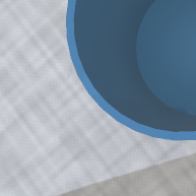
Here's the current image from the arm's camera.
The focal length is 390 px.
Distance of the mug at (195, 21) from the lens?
Approximately 21.3 centimetres

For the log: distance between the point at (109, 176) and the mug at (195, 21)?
Approximately 10.3 centimetres

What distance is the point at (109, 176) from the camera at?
Approximately 23.6 centimetres

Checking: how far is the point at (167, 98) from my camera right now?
Approximately 21.9 centimetres

